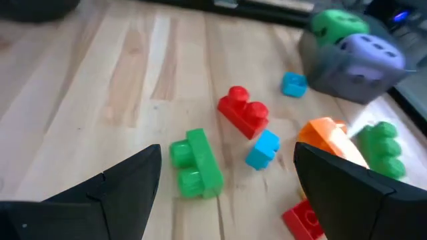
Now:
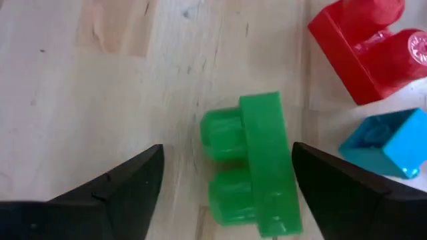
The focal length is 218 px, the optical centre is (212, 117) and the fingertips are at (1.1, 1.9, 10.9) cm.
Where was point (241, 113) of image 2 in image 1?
[187, 140]
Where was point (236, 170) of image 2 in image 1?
[189, 167]
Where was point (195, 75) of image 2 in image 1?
[163, 134]
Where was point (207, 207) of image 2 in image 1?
[177, 198]
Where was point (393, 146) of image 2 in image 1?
[259, 145]
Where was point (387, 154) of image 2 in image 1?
[257, 148]
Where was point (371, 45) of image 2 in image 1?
[244, 110]
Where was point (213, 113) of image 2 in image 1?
[174, 143]
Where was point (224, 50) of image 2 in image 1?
[177, 122]
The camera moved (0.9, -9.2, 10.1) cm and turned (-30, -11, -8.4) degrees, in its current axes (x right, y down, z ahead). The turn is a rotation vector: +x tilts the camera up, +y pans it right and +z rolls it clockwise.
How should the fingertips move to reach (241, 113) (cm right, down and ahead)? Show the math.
In image 1: (187, 140)
Lens distortion: small
With the camera's turn undone = (187, 140) rotated by (30, 11, 8.4) degrees = (235, 19)
Disparity in y = 19 − 113 = -94 px
Pixels from centre = 19 − 117 = -98 px
Depth = (focal length × move down − pixels from centre × move ahead) / disparity = (218 × (-9.2) − (-98) × 10.1) / (-94) = (-2005.6 − (-989.8)) / (-94) = -1015.8 / (-94) = 10.8 cm
Right of the camera = (x − centre x) × depth / focal length = (241 − 212) × 10.8 / 218 = 1.4 cm
Down from the camera = (y − centre y) × depth / focal length = (113 − 117) × 10.8 / 218 = -0.2 cm
Offset = (right, down, depth) − fingertips = (1.4, -0.2, 10.8) − (1.1, 1.9, 10.9) = (0.3, -2.1, -0.1) cm
Between the fingers? no
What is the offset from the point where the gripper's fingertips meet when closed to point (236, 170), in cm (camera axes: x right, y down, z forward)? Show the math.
In image 1: (189, 167)
Lens distortion: small
With the camera's turn undone = (189, 167) rotated by (30, 11, 8.4) degrees = (233, 49)
Disparity in y = 49 − 170 = -121 px
Pixels from centre = 49 − 117 = -68 px
Depth = (focal length × move down − pixels from centre × move ahead) / disparity = (218 × (-9.2) − (-68) × 10.1) / (-121) = (-2005.6 − (-686.8)) / (-121) = -1318.8 / (-121) = 10.9 cm
Right of the camera = (x − centre x) × depth / focal length = (236 − 212) × 10.9 / 218 = 1.2 cm
Down from the camera = (y − centre y) × depth / focal length = (170 − 117) × 10.9 / 218 = 2.7 cm
Offset = (right, down, depth) − fingertips = (1.2, 2.7, 10.9) − (1.1, 1.9, 10.9) = (0.1, 0.8, 0.0) cm
Between the fingers? yes
